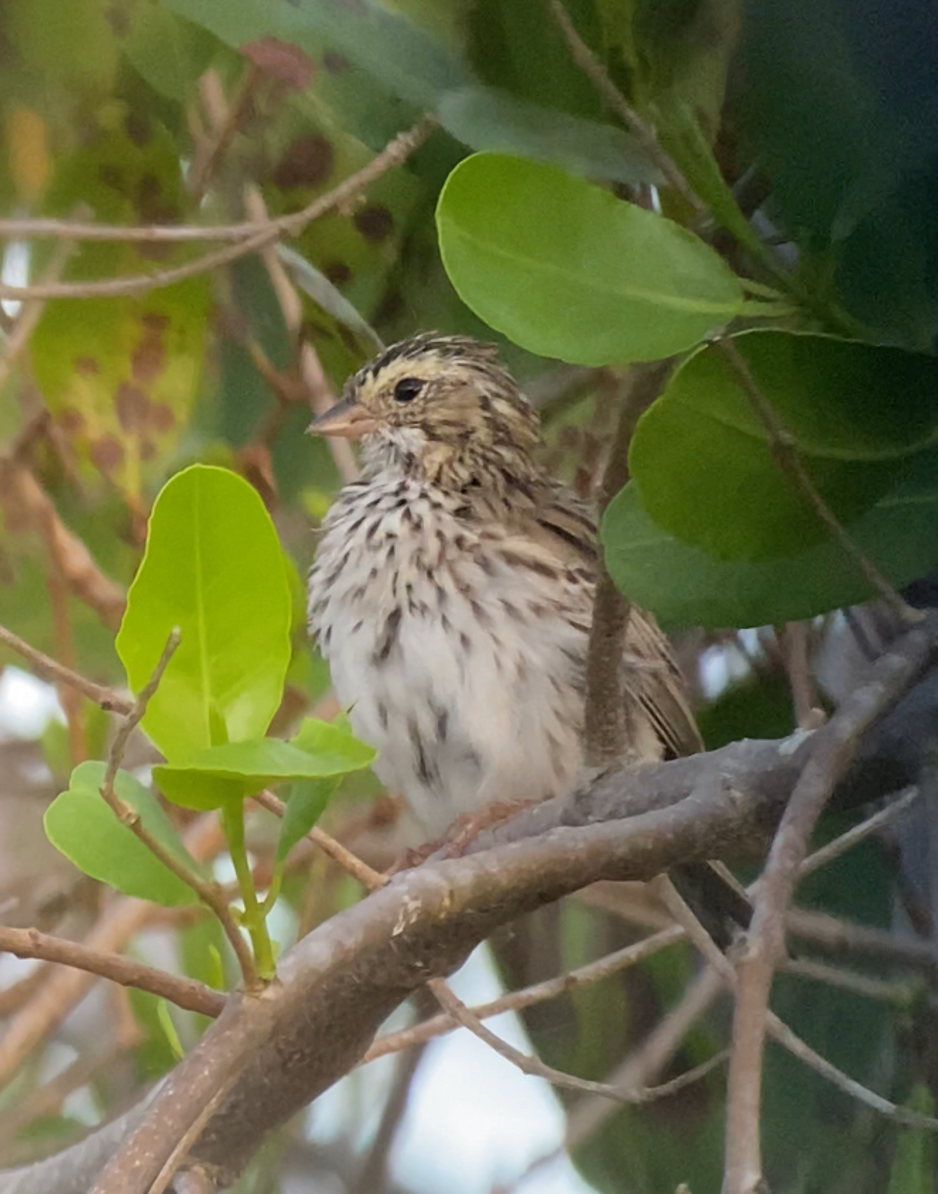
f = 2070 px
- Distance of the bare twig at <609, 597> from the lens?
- 31.9 cm
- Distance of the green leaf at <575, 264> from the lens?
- 28.6 cm
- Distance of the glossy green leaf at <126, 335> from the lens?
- 41.2 cm
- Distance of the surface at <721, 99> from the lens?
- 31.0 cm
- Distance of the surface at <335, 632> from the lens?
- 43.5 cm
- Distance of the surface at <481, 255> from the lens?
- 28.7 cm
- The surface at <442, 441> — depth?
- 45.0 cm
